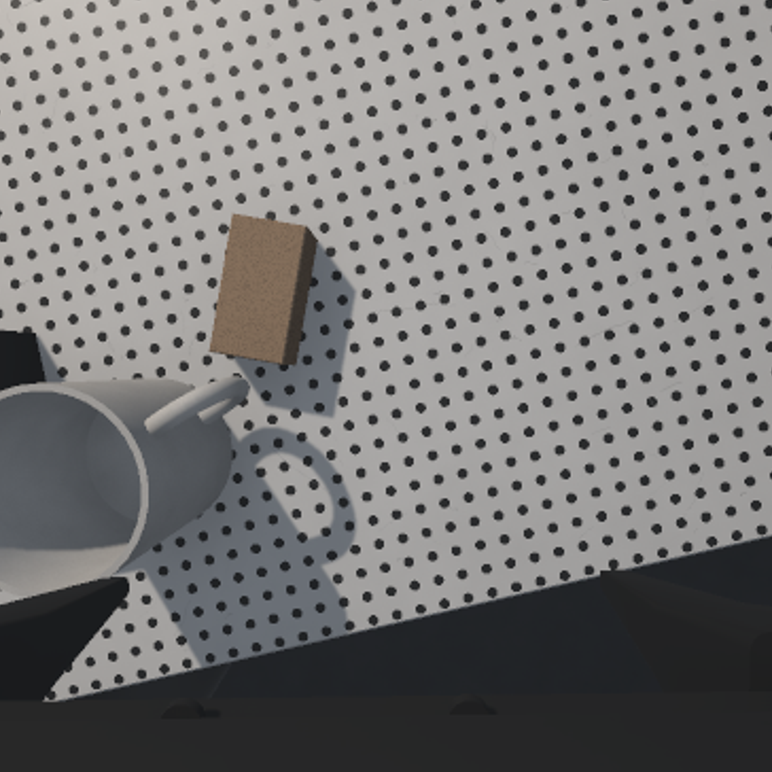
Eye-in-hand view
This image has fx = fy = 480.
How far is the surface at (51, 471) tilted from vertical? about 0°
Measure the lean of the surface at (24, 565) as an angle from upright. about 0°
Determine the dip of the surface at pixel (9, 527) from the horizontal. about 90°
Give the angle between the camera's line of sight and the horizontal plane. about 86°
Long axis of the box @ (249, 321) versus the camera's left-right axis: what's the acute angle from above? about 80°
